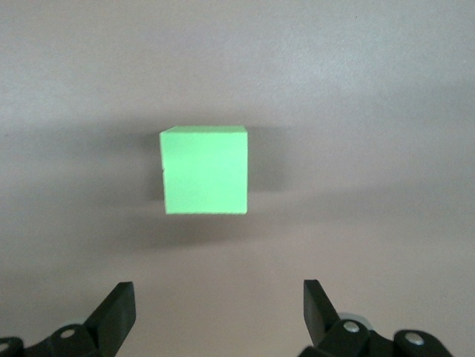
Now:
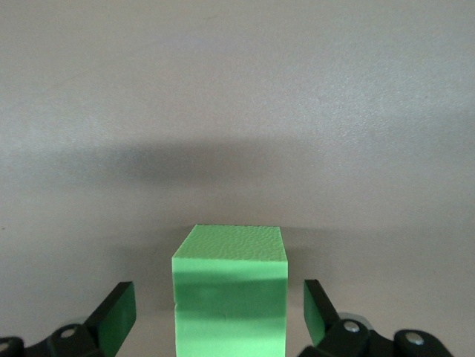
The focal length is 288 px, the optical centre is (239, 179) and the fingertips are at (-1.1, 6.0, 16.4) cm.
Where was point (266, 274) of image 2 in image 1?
[232, 141]
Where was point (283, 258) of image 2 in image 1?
[243, 130]
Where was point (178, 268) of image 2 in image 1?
[165, 140]
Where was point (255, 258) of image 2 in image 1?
[224, 131]
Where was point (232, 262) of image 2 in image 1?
[206, 134]
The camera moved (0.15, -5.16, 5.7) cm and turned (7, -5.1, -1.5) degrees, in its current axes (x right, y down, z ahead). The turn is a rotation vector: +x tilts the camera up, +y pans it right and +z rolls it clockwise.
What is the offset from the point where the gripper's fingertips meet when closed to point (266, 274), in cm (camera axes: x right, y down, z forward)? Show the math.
In image 1: (232, 141)
Lens distortion: small
With the camera's turn undone = (232, 141) rotated by (-7, 5.1, 1.5) degrees = (258, 177)
Shift in y = 177 - 274 = -97 px
Pixels from centre = 177 - 179 = -2 px
Depth = (focal length × move down - pixels from centre × move ahead) / shift = (288 × (-5.16) - (-2) × 5.7) / (-97) = (-1486.08 - (-11.4)) / (-97) = -1474.68 / (-97) = 15.2 cm
Right of the camera = (x - centre x) × depth / focal length = (266 - 239) × 15.2 / 288 = 1.4 cm
Down from the camera = (y - centre y) × depth / focal length = (274 - 179) × 15.2 / 288 = 5.0 cm
Offset = (right, down, depth) - fingertips = (1.4, 5.0, 15.2) - (-1.1, 6.0, 16.4) = (2.5, -1.0, -1.2) cm
Between the fingers? maybe
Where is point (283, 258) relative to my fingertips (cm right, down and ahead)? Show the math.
In image 1: (243, 130)
Lens distortion: small
With the camera's turn undone = (243, 130) rotated by (-7, 5.1, 1.5) degrees = (269, 166)
Shift in y = 166 - 258 = -92 px
Pixels from centre = 166 - 179 = -13 px
Depth = (focal length × move down - pixels from centre × move ahead) / shift = (288 × (-5.16) - (-13) × 5.7) / (-92) = (-1486.08 - (-74.1)) / (-92) = -1411.98 / (-92) = 15.3 cm
Right of the camera = (x - centre x) × depth / focal length = (283 - 239) × 15.3 / 288 = 2.3 cm
Down from the camera = (y - centre y) × depth / focal length = (258 - 179) × 15.3 / 288 = 4.2 cm
Offset = (right, down, depth) - fingertips = (2.3, 4.2, 15.3) - (-1.1, 6.0, 16.4) = (3.4, -1.8, -1.1) cm
Between the fingers? no
